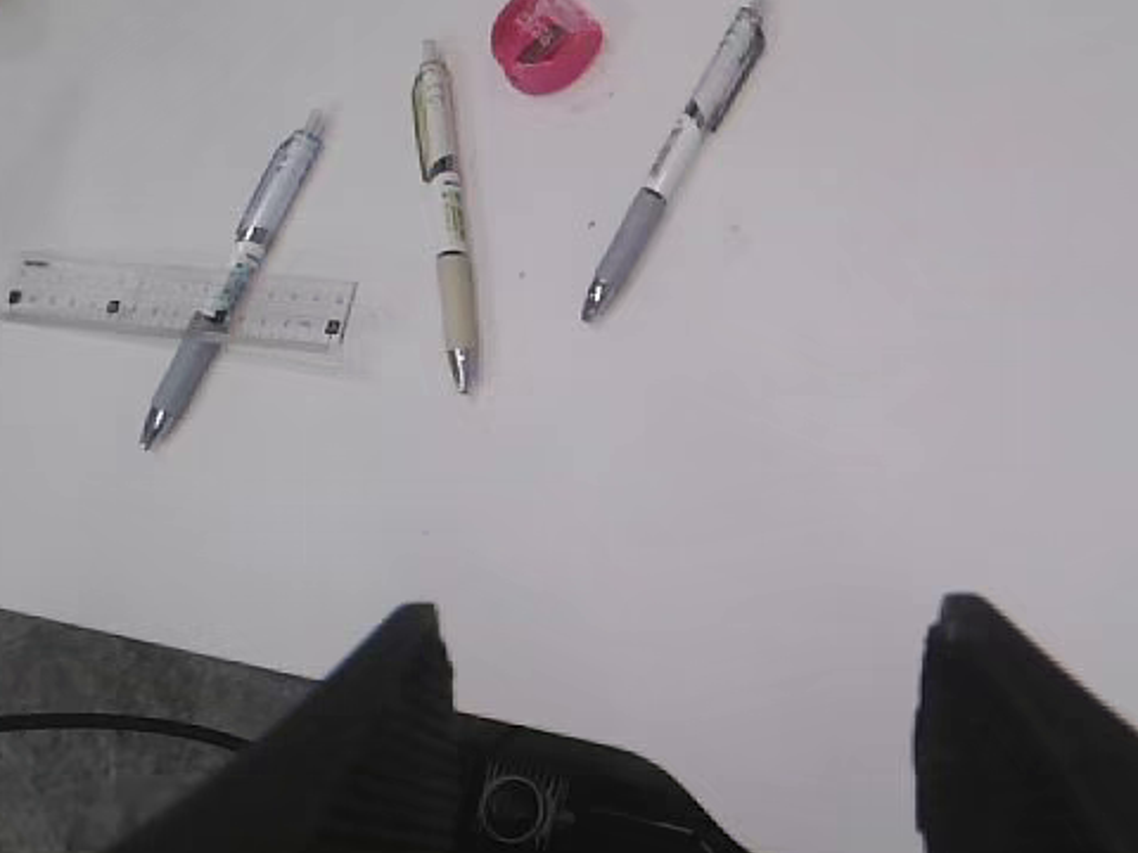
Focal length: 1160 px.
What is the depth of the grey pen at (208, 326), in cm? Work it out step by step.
Physical size ~ 15.1 cm
Edges: (147, 449), (316, 112)
Size in pixels = sqrt((316 - 147)**2 + (449 - 112)**2) = 377 px
Distance from the camera = focal length * physical size / size in pixels = 1160 * 15.1 / 377 = 46.5 cm
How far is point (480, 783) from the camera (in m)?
0.930
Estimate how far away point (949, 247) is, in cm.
42.5
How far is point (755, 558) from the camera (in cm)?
40.8
